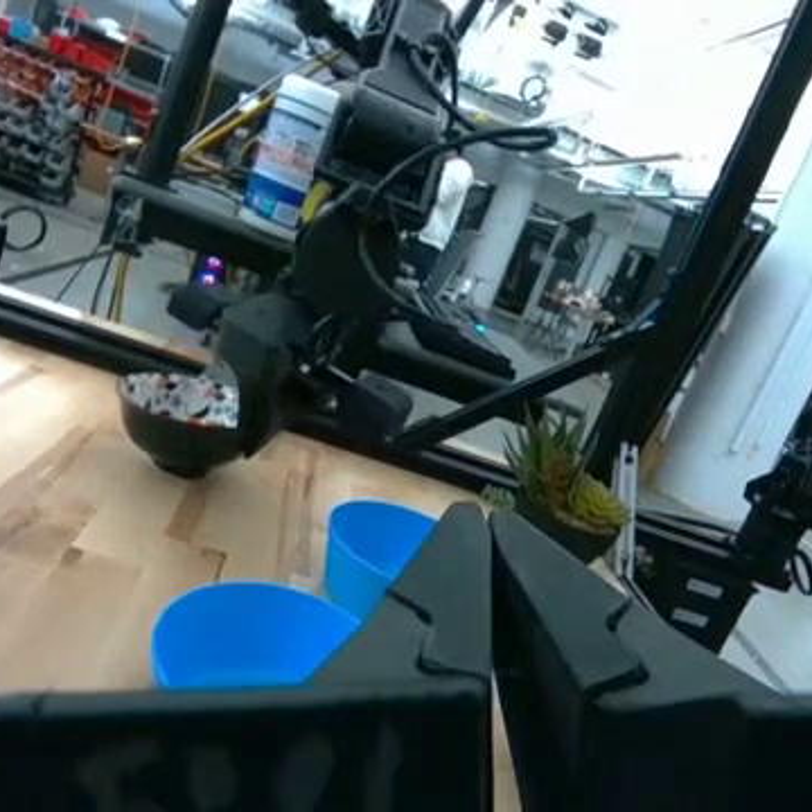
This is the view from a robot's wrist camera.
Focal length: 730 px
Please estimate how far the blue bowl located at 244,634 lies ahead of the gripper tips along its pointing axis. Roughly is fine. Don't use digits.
ten inches
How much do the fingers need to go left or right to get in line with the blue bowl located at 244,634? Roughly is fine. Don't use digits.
five inches to the left
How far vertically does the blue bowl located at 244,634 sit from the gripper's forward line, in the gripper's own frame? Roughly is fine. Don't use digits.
eight inches down
